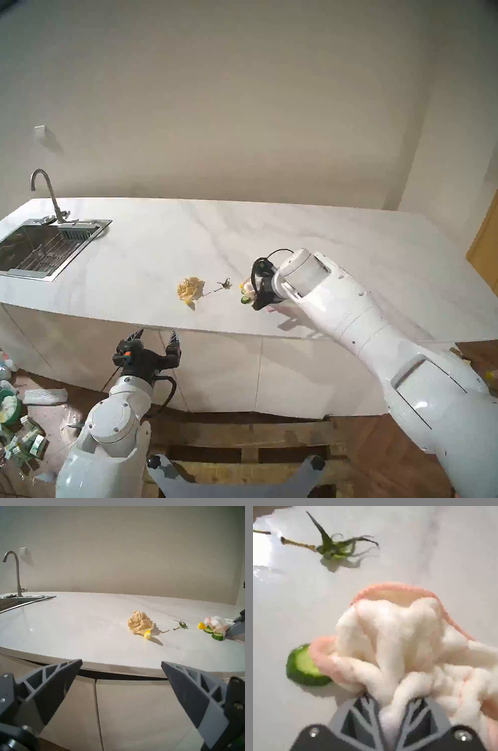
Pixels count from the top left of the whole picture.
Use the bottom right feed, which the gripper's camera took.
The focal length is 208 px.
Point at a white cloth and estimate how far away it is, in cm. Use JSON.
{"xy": [420, 655], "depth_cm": 10.4}
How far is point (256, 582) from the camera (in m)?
0.131
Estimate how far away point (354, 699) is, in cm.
9.1
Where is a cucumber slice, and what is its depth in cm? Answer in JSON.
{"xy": [304, 666], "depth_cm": 10.7}
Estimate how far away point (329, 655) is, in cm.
10.0
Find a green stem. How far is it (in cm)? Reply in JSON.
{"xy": [334, 547], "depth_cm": 15.3}
